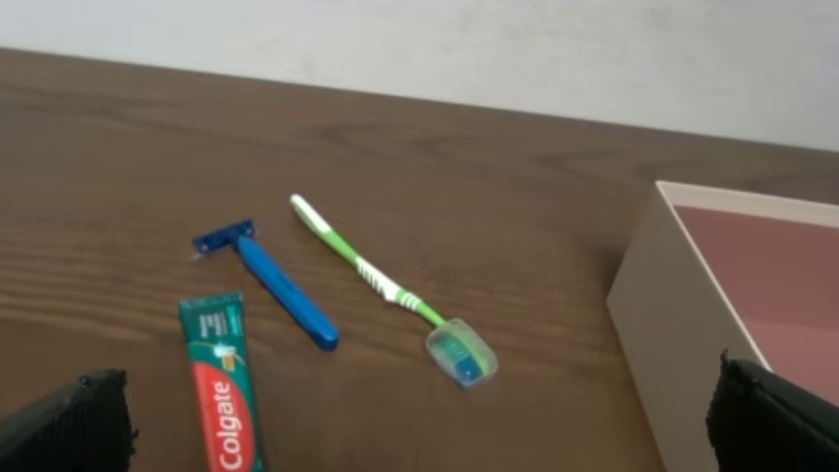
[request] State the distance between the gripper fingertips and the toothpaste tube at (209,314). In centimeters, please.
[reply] 24.9
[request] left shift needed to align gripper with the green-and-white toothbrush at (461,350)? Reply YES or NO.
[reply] NO
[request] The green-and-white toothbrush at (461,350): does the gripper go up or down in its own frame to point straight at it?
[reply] down
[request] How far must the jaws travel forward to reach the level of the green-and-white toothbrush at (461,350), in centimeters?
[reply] 17.7
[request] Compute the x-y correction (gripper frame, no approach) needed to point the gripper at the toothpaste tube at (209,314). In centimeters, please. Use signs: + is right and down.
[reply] (-10.4, 13.0)
